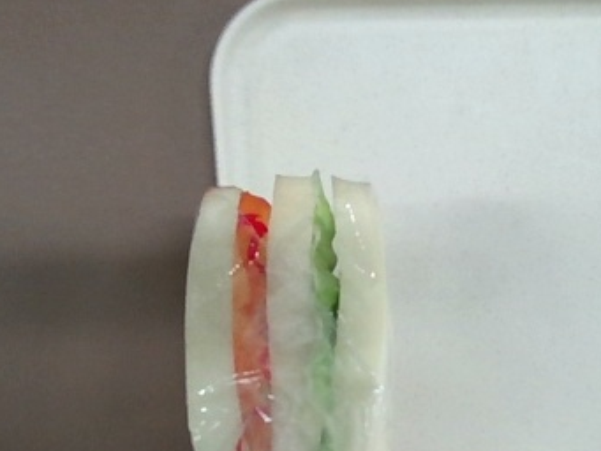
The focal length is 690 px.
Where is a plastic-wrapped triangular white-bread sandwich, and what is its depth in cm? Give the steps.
Pixel: (286, 277)
Endpoints: (187, 387), (384, 380)
Span in the image = √((384 − 187)² + (387 − 380)²) = 197 px
Actual span ≈ 3.7 cm
Distance = focal length × actual span / span in the image = 690 × 3.7 / 197 = 13.0 cm
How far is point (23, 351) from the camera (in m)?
0.280
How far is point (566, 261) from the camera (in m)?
0.284
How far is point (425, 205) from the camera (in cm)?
27.6
